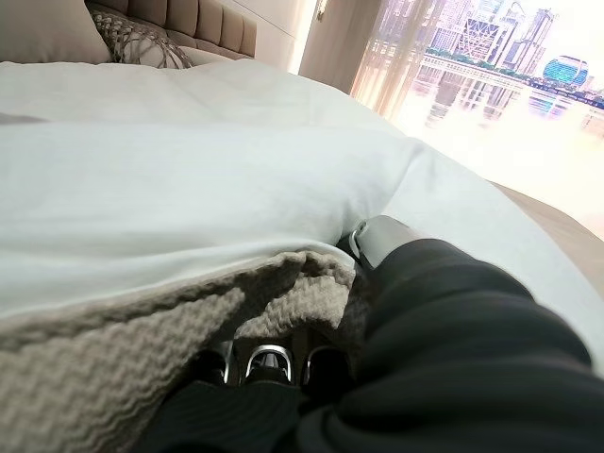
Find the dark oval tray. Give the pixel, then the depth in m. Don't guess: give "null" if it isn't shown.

null

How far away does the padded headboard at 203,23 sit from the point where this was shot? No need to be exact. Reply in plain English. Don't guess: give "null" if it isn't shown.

The padded headboard at 203,23 lies at roughly 1.5 m from the camera.

